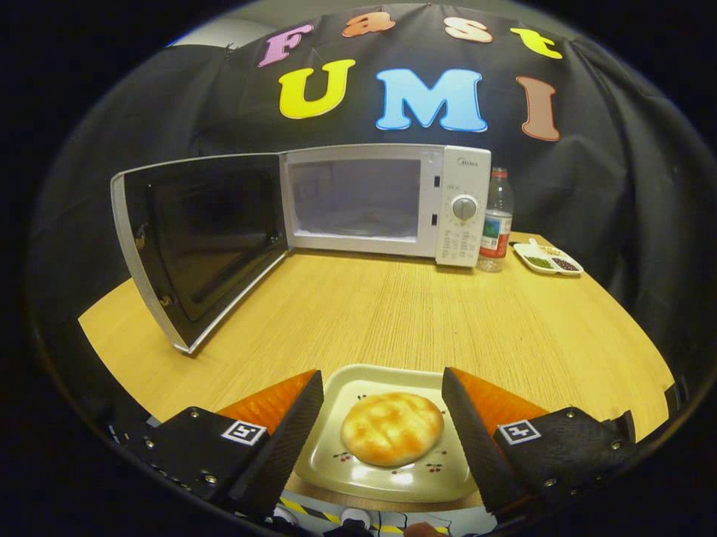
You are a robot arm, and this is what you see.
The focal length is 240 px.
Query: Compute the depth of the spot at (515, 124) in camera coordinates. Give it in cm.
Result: 50.5 cm.
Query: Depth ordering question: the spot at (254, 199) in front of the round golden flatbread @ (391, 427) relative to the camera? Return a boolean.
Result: False
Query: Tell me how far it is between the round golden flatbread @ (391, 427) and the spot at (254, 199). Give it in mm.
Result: 416 mm.
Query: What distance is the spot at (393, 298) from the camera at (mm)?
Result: 352 mm.
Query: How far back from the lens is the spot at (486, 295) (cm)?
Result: 34.2 cm.
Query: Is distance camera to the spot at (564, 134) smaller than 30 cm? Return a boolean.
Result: False
